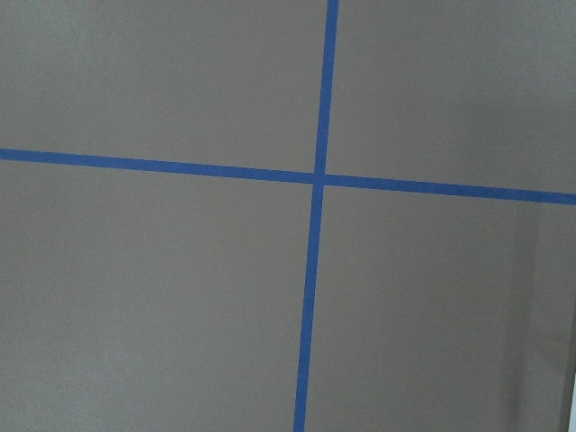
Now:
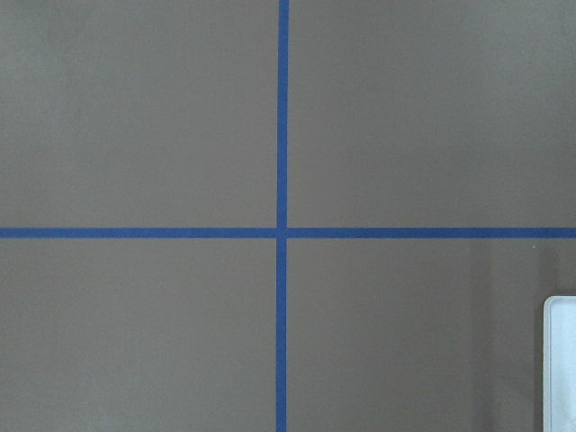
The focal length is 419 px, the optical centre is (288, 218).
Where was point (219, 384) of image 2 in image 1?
[243, 328]
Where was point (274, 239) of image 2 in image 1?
[310, 185]
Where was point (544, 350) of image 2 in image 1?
out of view
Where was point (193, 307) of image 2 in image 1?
[221, 248]
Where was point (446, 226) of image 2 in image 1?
[492, 185]
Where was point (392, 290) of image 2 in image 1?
[429, 247]
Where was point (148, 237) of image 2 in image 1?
[179, 172]
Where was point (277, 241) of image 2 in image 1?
[314, 187]
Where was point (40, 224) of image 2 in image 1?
[66, 151]
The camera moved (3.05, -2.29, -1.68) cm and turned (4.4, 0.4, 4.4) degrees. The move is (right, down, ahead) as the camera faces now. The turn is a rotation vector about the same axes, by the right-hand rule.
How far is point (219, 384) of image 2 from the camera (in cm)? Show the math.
In image 1: (243, 328)
Lens distortion: small
Corrected for the turn = (243, 328) rotated by (-4.4, -0.4, -4.4) degrees = (249, 367)
Parallax in x = 249 − 219 = 30 px
Pixels from centre = 249 − 288 = -39 px
Depth = (focal length × move right − pixels from centre × move ahead) / parallax = (419 × 3.05 − (-39) × (-1.68)) / 30 = (1277.95 − 65.52) / 30 = 1212.43 / 30 = 40.4 cm
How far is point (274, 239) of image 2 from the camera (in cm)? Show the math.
In image 1: (310, 185)
Lens distortion: small
Corrected for the turn = (310, 185) rotated by (-4.4, -0.4, -4.4) degrees = (306, 216)
Parallax in x = 306 − 274 = 32 px
Pixels from centre = 306 − 288 = 18 px
Depth = (focal length × move right − pixels from centre × move ahead) / parallax = (419 × 3.05 − 18 × (-1.68)) / 32 = (1277.95 − (-30.24)) / 32 = 1308.19 / 32 = 40.9 cm
